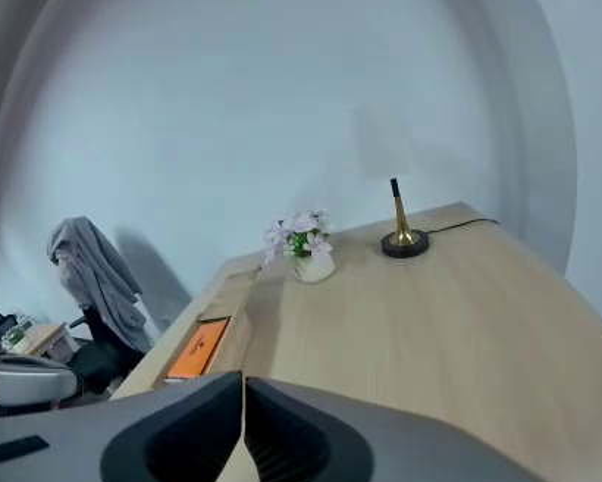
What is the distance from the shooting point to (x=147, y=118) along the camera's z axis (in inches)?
31.05

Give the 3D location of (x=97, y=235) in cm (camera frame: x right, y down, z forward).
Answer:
(-110.8, -5.9, 89.9)

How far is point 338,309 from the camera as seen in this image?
0.473m

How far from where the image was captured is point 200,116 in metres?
0.777

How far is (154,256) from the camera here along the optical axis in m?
1.059

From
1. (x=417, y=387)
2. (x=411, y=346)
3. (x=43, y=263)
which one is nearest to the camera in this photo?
(x=417, y=387)

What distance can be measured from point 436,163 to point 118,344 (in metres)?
1.600

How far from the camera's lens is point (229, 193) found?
0.880 metres

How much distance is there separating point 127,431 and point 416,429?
0.085m

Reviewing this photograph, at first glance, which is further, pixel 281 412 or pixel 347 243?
pixel 347 243

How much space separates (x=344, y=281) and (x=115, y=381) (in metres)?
1.263

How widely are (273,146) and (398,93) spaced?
0.465m

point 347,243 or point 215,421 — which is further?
point 347,243

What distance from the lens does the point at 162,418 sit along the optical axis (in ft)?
0.150

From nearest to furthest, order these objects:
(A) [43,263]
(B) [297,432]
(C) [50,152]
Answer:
(B) [297,432]
(C) [50,152]
(A) [43,263]

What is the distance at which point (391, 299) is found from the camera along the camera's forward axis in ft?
1.485

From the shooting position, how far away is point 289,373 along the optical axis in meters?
0.345

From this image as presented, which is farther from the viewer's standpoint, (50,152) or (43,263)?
(43,263)

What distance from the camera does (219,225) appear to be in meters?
0.939

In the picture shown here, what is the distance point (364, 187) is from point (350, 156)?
0.392ft

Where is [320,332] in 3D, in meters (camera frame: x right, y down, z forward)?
(0.044, 0.179, 0.421)

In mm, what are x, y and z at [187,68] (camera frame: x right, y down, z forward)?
(-410, -719, 706)

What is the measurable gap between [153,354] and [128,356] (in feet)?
2.154
